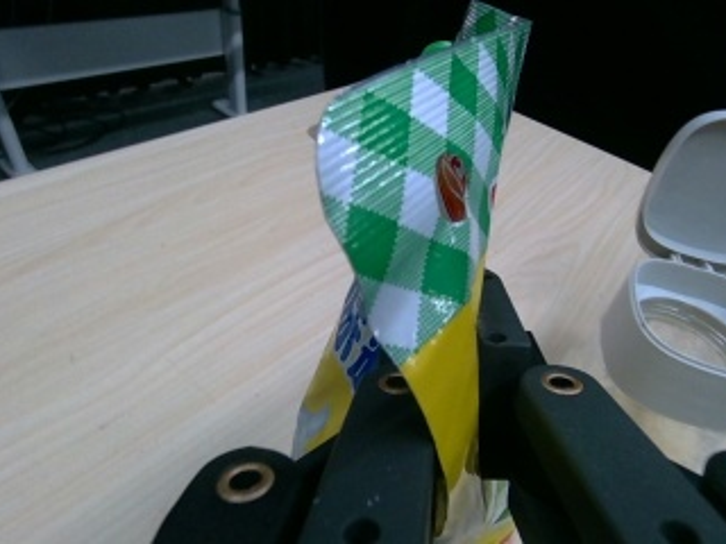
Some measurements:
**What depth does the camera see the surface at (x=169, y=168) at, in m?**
0.452 m

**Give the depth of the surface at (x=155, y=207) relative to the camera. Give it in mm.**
408 mm

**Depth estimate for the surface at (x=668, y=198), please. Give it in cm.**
24.2 cm

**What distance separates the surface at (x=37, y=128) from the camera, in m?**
1.773 m

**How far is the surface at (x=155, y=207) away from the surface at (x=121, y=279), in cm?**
8.5 cm

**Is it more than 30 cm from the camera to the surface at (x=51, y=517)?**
no

